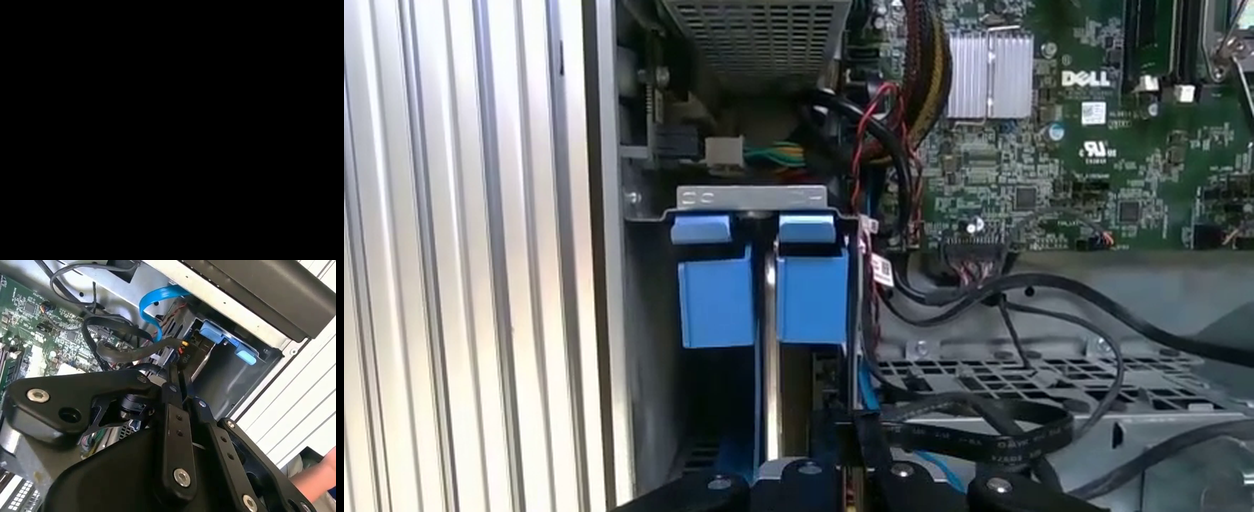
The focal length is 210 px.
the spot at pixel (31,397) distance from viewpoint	6.9 cm
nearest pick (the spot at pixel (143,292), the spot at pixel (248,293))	The spot at pixel (248,293)
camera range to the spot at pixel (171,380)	13.5 cm
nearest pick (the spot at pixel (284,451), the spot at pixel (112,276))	The spot at pixel (112,276)
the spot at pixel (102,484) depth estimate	6.0 cm
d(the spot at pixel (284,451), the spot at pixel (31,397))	46.3 cm
